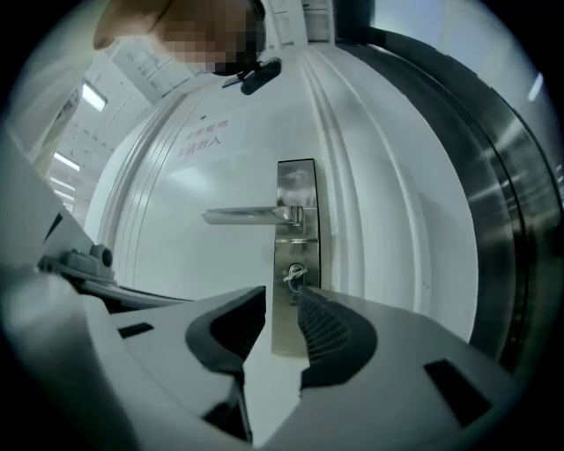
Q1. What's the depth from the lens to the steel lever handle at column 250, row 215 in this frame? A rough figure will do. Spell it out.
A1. one hundred forty-nine millimetres

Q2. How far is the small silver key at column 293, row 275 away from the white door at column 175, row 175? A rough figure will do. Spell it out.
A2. four hundred two millimetres

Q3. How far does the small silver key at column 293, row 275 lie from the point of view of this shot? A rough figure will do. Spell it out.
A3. one hundred seventy-four millimetres

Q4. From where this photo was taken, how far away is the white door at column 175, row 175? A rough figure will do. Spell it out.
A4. three hundred six millimetres

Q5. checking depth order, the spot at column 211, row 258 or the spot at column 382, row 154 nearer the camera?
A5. the spot at column 382, row 154

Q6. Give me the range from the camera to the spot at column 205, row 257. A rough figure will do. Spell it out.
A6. two hundred twenty-two millimetres

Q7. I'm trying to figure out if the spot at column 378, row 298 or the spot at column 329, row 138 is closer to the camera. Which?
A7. the spot at column 378, row 298

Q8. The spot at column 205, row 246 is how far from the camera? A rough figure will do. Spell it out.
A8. two hundred twenty-eight millimetres

